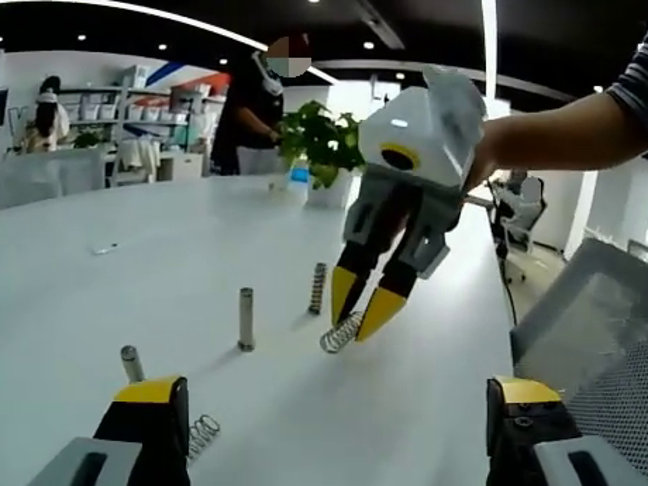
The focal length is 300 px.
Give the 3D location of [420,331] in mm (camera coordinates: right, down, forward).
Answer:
(111, 101, 319)

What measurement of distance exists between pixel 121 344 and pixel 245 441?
0.497 ft

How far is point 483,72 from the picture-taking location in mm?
3122

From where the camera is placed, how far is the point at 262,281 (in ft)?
1.280

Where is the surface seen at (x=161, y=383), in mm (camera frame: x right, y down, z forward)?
(-59, 50, 87)

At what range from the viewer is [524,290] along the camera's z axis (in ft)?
7.670

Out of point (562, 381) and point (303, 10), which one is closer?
point (562, 381)

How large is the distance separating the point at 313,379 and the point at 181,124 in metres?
4.430

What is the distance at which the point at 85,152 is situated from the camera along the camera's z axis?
0.807 m

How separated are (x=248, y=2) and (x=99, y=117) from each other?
2702 mm

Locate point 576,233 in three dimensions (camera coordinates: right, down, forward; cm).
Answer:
(347.4, -17.2, 301.3)

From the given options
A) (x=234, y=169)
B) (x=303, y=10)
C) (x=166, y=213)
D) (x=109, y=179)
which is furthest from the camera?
(x=303, y=10)

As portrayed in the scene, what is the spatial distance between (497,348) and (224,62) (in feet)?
17.862

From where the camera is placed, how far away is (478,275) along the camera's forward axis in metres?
0.529

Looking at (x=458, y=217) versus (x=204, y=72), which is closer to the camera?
(x=458, y=217)

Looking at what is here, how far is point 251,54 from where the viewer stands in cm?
137.3

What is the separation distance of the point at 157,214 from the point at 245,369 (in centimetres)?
55.4

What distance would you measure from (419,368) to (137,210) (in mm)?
714

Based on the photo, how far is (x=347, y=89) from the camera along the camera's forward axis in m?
4.443

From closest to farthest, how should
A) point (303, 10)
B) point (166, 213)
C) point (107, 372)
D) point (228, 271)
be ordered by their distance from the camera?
point (107, 372) → point (228, 271) → point (166, 213) → point (303, 10)

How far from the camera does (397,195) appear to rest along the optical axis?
226 millimetres

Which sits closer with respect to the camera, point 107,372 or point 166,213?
point 107,372

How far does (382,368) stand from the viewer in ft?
0.823
